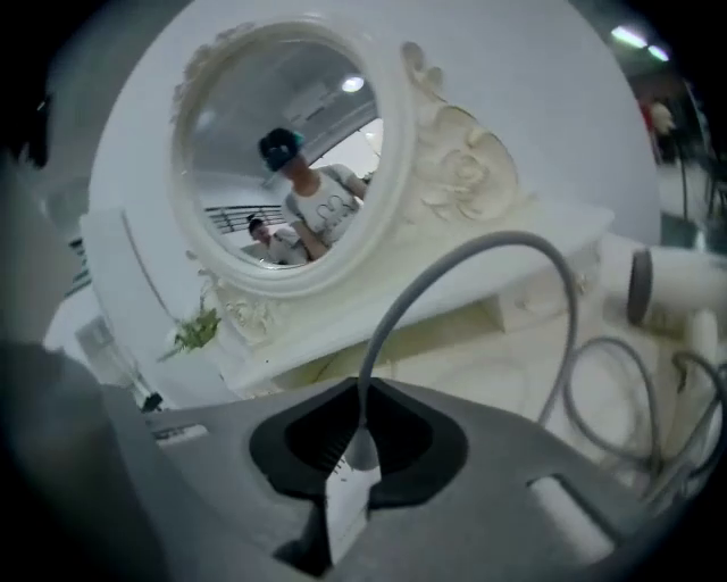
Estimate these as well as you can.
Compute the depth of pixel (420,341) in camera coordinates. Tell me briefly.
Looks like 255 millimeters.

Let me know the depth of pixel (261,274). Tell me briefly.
It's roughly 310 millimeters from the lens.

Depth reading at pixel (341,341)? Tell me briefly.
I'd estimate 209 millimeters.

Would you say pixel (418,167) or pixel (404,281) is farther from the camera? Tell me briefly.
The farther one is pixel (404,281).

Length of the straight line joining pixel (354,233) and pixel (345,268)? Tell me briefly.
roughly 58 millimeters

